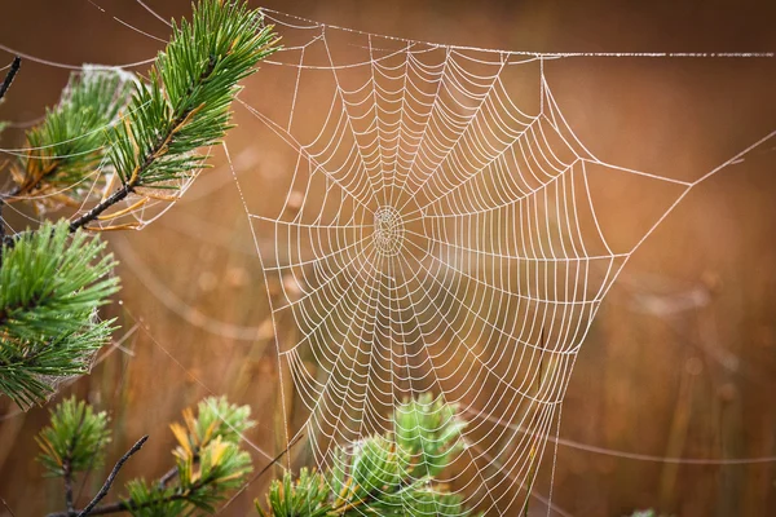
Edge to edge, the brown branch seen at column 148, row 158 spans 0.5 centimeters.
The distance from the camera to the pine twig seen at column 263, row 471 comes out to 57.5 centimeters.
